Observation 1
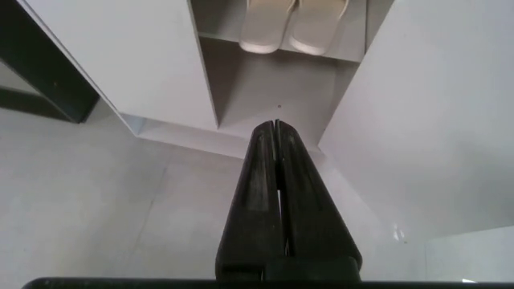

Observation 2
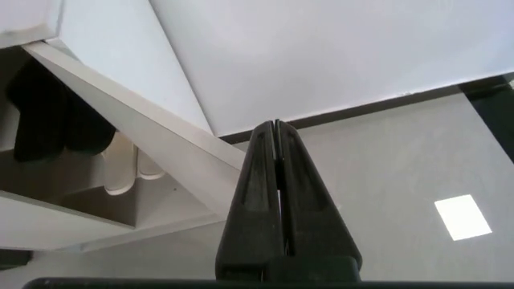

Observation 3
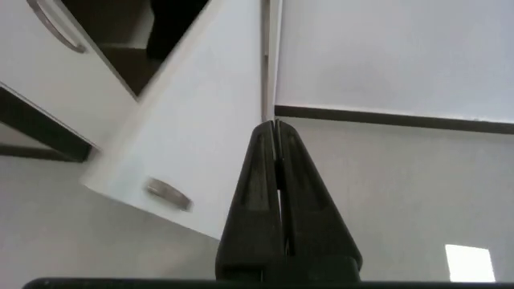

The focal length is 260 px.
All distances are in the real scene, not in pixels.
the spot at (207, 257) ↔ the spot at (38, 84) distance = 65.6 cm.
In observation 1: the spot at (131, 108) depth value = 69.9 cm.
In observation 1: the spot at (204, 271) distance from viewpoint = 63.8 cm.
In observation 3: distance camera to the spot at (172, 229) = 88.2 cm.
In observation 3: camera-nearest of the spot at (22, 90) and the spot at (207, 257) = The spot at (22, 90).
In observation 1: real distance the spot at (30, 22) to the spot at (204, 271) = 73.4 cm.
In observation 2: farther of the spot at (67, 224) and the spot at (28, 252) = The spot at (28, 252).
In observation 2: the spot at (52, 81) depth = 45.4 cm.
